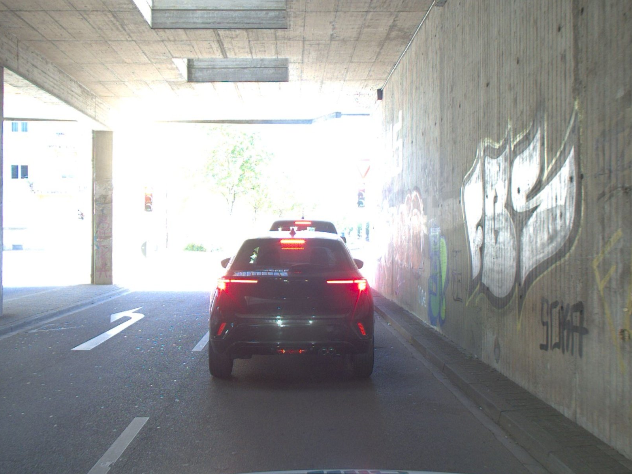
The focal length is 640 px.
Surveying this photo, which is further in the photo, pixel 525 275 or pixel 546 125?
pixel 525 275

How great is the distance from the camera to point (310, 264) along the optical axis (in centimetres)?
655

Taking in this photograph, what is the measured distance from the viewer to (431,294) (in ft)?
33.9

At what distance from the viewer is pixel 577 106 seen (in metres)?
5.01

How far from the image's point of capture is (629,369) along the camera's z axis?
14.0 feet

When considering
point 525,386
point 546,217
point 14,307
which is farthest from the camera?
point 14,307

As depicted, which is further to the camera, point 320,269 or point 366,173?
point 366,173

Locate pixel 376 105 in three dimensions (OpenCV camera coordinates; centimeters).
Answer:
(156, -325, 1648)

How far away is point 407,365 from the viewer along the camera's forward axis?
6.60 m

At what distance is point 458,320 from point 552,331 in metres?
3.02

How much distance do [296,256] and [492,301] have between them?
93.4 inches

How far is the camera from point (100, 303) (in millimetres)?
13950

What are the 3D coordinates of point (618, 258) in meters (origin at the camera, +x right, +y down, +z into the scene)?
(2.10, 0.14, 4.39)

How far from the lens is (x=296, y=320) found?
6.35 m

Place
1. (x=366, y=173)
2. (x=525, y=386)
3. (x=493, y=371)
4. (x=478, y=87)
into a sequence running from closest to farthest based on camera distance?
1. (x=525, y=386)
2. (x=493, y=371)
3. (x=478, y=87)
4. (x=366, y=173)

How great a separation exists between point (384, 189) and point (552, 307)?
33.4 ft

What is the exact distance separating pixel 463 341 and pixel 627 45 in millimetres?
4706

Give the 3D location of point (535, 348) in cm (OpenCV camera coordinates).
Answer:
(204, 99, 591)

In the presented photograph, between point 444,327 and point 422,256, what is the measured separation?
1.95 metres

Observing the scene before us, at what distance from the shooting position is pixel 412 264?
39.2 feet

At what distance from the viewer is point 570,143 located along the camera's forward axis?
202 inches

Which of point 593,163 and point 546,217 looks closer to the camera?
point 593,163

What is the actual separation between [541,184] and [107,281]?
14.1m
